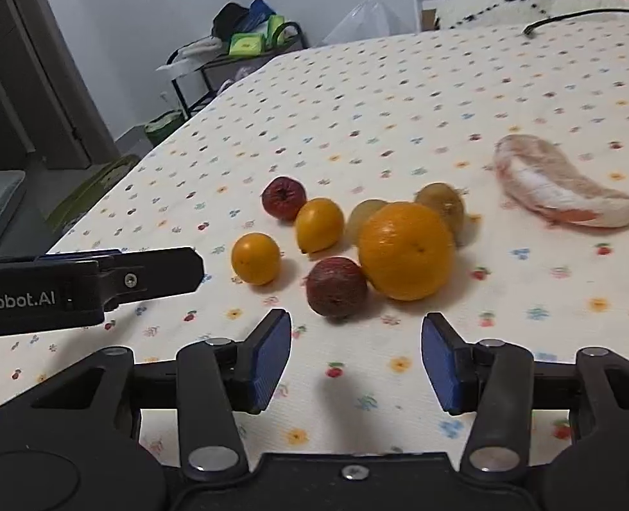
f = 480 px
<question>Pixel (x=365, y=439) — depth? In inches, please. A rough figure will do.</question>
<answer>That's 6 inches.</answer>
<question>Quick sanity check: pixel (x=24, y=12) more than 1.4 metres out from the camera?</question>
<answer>Yes.</answer>
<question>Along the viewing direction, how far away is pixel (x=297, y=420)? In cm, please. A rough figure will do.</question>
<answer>I'd say 17 centimetres.</answer>
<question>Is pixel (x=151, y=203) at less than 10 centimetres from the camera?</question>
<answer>No.</answer>
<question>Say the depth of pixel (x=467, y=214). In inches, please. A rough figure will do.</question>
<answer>Its depth is about 9 inches.</answer>
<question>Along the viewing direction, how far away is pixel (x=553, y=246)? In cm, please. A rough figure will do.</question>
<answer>Depth: 19 centimetres.</answer>
